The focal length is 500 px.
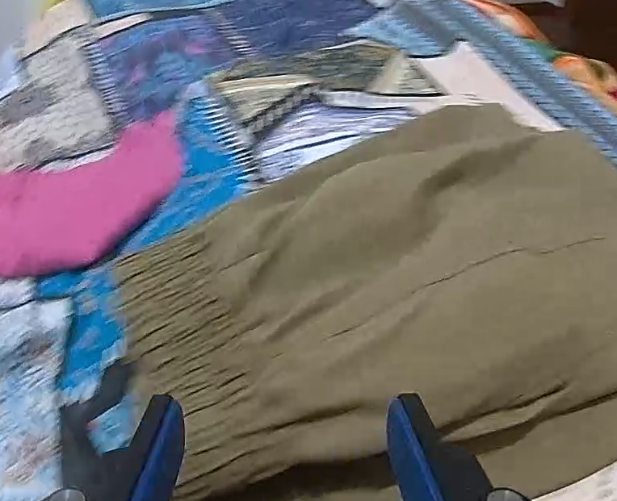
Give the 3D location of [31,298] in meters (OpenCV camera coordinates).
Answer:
(-0.243, 0.039, 0.387)

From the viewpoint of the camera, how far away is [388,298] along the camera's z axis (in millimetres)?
211

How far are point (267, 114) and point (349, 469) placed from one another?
1.115 feet

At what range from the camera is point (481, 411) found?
0.170m

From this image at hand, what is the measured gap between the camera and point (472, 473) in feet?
0.273

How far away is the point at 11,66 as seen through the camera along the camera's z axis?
2.108 ft

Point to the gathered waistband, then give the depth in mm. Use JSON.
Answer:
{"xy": [186, 319], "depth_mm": 219}

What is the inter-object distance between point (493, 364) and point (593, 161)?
238 mm

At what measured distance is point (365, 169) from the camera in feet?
0.887

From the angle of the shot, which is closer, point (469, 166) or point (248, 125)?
point (469, 166)

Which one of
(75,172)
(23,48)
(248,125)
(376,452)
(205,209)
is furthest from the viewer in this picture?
(23,48)

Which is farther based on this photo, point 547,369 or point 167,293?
point 167,293

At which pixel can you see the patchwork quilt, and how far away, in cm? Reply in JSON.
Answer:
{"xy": [154, 37], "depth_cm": 65.2}

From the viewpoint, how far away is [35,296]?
0.389 metres

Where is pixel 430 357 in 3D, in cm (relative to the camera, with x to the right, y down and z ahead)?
(4.7, 4.0, 18.2)

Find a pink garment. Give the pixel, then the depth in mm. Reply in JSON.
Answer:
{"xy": [73, 198], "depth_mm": 463}

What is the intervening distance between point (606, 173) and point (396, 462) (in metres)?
0.318

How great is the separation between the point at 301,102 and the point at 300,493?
34.0cm

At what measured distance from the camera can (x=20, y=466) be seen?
25.5 centimetres

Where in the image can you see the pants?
(445,279)

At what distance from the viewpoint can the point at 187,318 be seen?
0.219m
